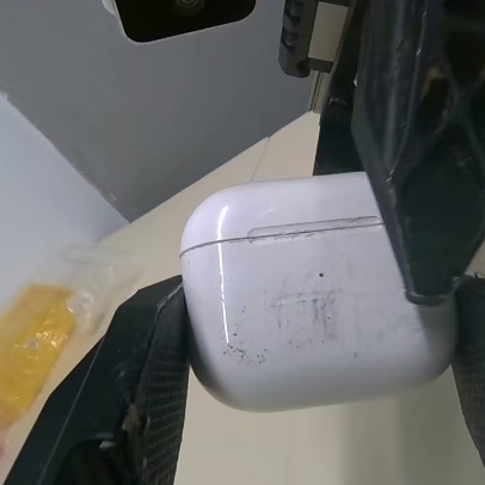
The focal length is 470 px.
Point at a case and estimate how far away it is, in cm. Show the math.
Position in the image: (317, 296)
Endpoints: (304, 178), (331, 402)
Span in the image = √((331 - 304)² + (402 - 178)²) = 226 px
True span ≈ 4.3 cm
Depth = focal length · true span / span in the image = 470 · 4.3 / 226 = 8.9 cm
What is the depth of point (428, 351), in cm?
8.2
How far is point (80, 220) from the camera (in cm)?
83.1
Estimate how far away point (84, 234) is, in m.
0.824
